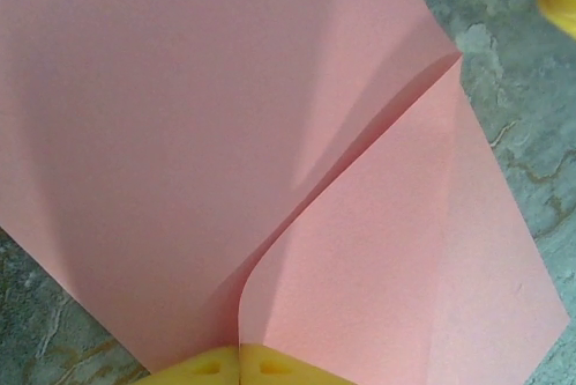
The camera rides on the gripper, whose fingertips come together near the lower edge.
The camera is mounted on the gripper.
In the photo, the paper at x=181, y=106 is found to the left of the gripper.
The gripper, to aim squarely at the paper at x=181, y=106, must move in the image up.
